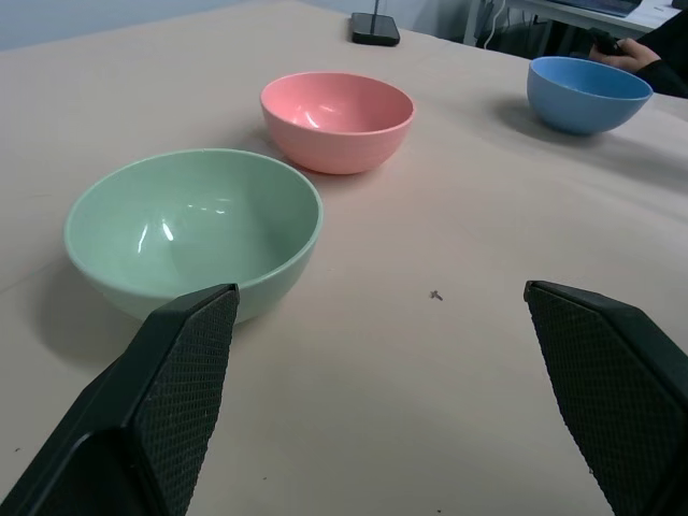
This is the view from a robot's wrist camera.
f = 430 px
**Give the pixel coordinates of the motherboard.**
I don't see the motherboard anywhere in the frame.

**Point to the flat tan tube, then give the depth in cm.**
I can't answer that: there isn't a flat tan tube in the photo.

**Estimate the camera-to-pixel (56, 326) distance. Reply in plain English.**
It's about 22.1cm away.

